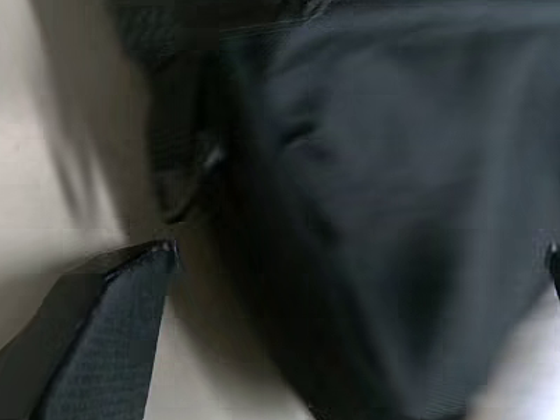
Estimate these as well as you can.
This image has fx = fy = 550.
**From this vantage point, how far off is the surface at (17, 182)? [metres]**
0.09 m

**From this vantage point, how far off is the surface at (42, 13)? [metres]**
0.10 m

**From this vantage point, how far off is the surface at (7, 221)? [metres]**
0.09 m

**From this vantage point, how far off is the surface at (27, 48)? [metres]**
0.10 m

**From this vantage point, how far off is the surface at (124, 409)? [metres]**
0.08 m

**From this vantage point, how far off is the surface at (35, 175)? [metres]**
0.09 m

